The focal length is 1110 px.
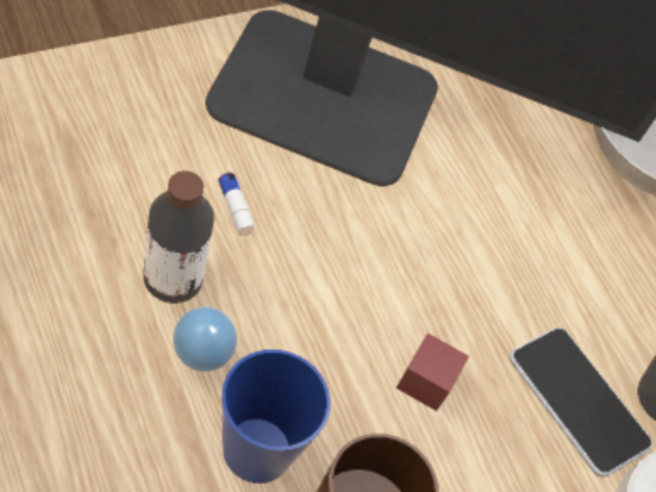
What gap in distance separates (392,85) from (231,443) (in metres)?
0.484

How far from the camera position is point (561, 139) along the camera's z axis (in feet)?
4.027

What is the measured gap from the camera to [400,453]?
925 millimetres

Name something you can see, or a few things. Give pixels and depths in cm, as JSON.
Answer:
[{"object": "phone", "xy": [580, 401], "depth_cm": 104.7}, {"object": "cup", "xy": [270, 413], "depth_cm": 96.7}]

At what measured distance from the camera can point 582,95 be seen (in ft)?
3.508

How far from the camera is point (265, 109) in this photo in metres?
1.161

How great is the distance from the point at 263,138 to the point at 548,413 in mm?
393

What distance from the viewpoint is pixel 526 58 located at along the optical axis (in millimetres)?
1057

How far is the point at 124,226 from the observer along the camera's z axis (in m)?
1.063

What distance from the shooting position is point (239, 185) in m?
1.115

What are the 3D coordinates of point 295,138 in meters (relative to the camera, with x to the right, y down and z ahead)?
(-0.034, -0.111, 1.148)

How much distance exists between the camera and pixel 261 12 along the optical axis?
1.233 metres

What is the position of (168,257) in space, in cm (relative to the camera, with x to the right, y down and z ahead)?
(-13.9, 0.9, 96.1)
